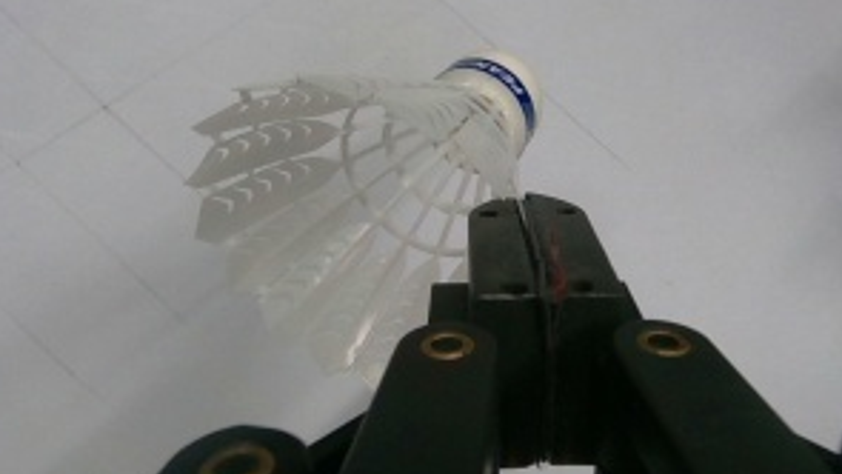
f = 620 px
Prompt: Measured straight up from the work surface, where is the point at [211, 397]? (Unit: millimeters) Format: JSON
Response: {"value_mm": 0}

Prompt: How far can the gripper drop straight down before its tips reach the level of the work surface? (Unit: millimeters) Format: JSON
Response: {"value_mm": 96}

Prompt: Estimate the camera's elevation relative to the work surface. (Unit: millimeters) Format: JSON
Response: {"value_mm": 192}

